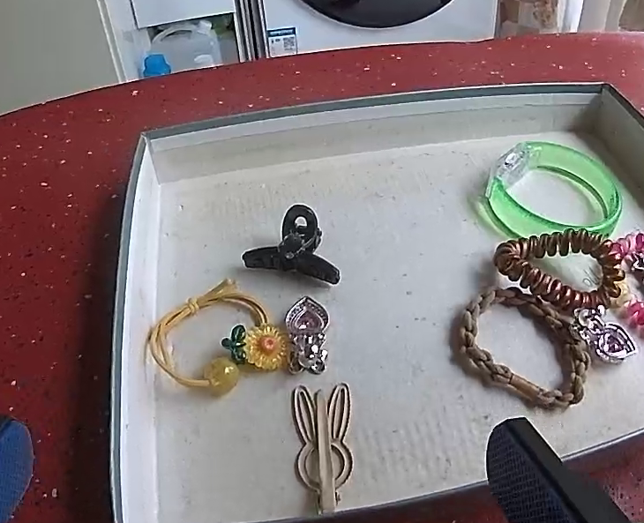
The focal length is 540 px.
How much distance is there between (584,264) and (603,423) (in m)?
0.09

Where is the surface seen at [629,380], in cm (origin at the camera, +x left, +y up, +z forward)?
(-13.3, -5.0, 20.3)

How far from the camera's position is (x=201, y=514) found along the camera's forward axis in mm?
176

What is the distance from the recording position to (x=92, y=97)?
387 millimetres

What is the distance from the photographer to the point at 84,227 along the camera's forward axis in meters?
0.28

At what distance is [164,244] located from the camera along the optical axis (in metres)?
0.27

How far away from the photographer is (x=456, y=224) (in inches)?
10.57

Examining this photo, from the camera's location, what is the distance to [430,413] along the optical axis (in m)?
0.20

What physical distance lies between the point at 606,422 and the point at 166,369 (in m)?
0.18

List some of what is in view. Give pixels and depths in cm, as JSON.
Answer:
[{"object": "beige rabbit-ear clip", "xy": [321, 444], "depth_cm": 19.2}, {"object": "heart-shaped rhinestone clip", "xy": [304, 335], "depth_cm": 21.9}]

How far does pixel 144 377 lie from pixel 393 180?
16.7cm

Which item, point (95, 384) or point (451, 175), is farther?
point (451, 175)

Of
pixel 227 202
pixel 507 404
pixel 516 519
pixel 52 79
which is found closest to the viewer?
pixel 516 519

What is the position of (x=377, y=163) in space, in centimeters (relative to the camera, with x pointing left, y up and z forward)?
(-3.2, 5.5, 30.4)

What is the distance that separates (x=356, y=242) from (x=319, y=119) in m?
0.08

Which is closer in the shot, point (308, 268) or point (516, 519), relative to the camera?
point (516, 519)

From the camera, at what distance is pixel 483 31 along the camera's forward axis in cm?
124.2

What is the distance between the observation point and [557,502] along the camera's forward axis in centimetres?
8.1
